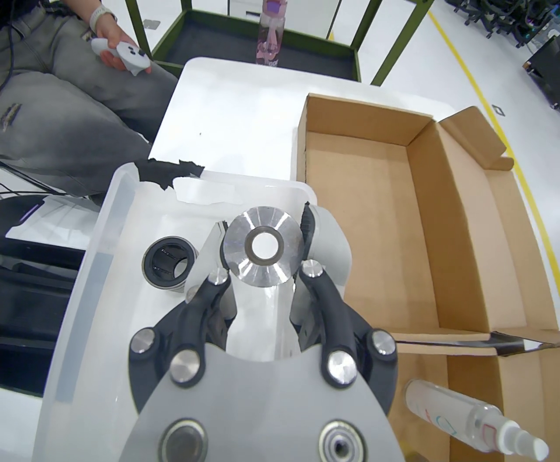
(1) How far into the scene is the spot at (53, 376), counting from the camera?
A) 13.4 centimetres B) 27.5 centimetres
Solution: A)
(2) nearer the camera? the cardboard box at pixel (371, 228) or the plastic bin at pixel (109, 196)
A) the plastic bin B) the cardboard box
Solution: A)
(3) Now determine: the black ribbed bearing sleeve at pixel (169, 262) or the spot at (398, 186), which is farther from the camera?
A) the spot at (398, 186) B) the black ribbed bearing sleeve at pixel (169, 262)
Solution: A)
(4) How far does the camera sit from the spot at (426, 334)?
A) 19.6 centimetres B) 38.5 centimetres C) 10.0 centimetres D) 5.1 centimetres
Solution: A)
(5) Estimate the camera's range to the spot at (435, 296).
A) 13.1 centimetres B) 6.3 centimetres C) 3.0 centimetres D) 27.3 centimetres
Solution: D)
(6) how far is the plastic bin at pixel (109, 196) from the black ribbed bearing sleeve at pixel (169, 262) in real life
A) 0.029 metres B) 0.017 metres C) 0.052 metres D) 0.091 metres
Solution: D)
